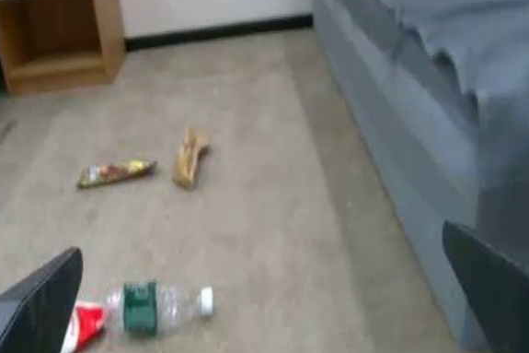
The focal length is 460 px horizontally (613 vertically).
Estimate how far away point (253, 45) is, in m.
1.869
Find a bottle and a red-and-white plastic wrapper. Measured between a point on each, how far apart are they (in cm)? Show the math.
Bottle: at (143, 309), depth ≈ 71.7 cm
Red-and-white plastic wrapper: at (88, 315), depth ≈ 75.1 cm
Gap in the image plane ≈ 9.8 cm
Depth gap = 75.1 - 71.7 = 3.4 cm
Total distance = √(gap in the image plane² + depth gap²) = √(9.8² + 3.4²) = 10.4 cm
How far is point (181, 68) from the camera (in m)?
1.753
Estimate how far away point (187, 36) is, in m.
1.976
